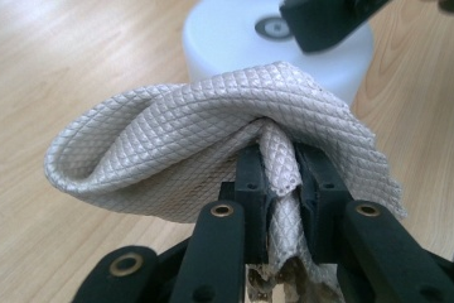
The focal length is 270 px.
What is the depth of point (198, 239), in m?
0.061
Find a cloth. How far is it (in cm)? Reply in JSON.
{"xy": [140, 158], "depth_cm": 8.4}
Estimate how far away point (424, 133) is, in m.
0.238
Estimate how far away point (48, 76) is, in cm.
26.9
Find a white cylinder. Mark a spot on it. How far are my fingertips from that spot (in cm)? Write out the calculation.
Where the fingertips would meet: pixel (274, 169), depth: about 11.4 cm
White cylinder: pixel (226, 47), depth: about 11.0 cm
Forward = object depth - fingertip depth = 11.0 - 11.4 = -0.4 cm
Right of the fingertips: about -2.0 cm
Down from the fingertips: about -5.0 cm
Total distance = sqrt(forward^2 + right^2 + down^2) = sqrt((-0.4)^2 + (-2.0)^2 + (-5.0)^2) = 5.4 cm
